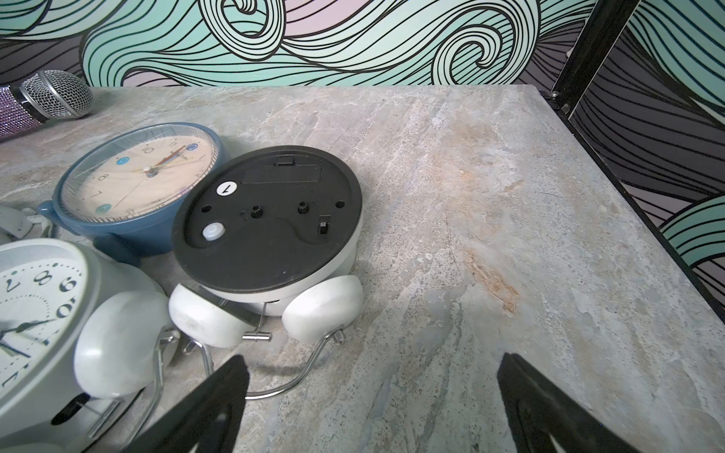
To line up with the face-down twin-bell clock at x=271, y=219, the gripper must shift left.
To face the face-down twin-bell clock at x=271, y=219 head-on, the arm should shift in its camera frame up.
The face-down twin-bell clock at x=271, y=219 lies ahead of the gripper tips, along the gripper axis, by 8.7 cm.
